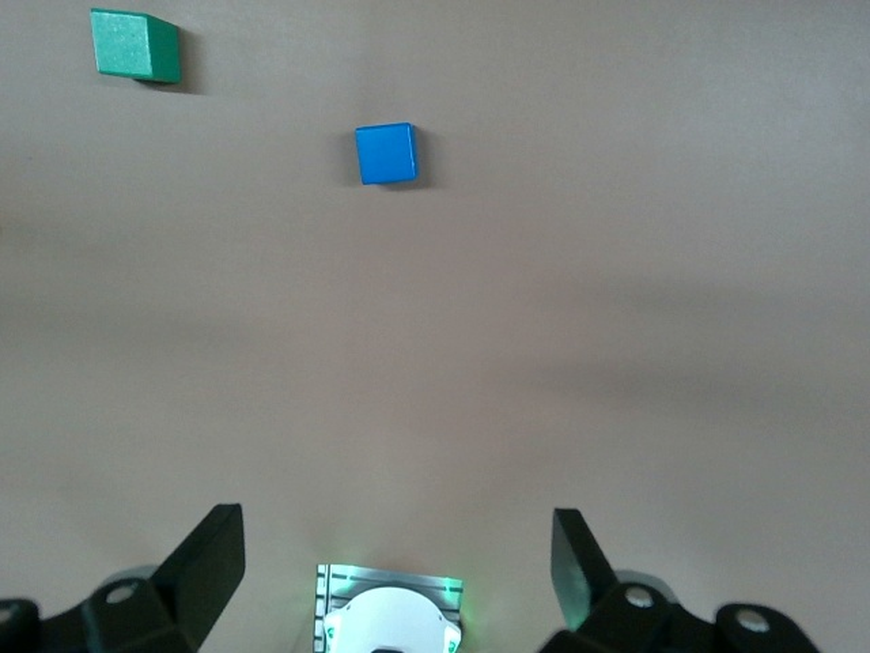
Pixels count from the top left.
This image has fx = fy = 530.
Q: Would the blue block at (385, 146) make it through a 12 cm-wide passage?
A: yep
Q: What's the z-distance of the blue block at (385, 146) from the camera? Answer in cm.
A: 46.6
